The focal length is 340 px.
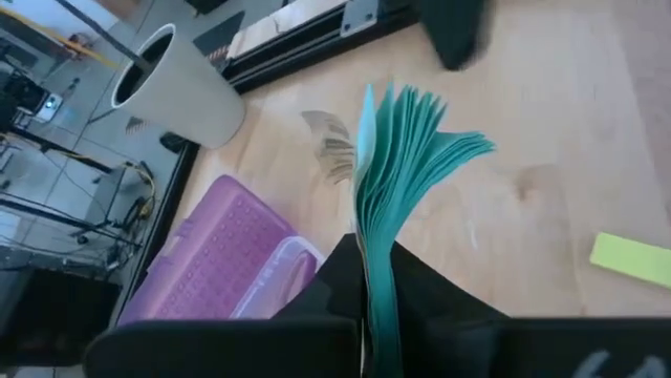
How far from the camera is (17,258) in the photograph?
202.2 centimetres

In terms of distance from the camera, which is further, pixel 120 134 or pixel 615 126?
pixel 120 134

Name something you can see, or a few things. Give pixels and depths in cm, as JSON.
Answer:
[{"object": "white plant pot", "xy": [179, 89], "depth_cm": 42.7}, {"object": "yellow eraser", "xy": [634, 260], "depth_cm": 19.1}, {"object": "purple lid", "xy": [214, 261], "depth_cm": 37.5}]

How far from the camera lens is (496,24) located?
322 millimetres

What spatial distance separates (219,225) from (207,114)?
0.172 meters

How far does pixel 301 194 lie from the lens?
373 mm

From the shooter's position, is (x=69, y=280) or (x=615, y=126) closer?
(x=615, y=126)

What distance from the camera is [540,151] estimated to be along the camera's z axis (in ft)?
0.815

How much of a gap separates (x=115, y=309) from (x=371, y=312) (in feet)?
9.230

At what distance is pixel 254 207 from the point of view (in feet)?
1.241

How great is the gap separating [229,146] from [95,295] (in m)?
2.352

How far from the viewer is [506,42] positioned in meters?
0.307

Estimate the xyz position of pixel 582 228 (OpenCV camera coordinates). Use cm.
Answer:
(15.5, 2.3, 21.3)

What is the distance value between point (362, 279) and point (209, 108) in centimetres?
45.3

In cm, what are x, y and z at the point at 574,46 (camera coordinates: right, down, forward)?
(18.9, -11.6, 26.9)

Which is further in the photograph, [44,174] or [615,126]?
[44,174]

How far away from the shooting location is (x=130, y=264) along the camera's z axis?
237.7cm

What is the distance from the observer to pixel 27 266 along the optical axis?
1.988 m
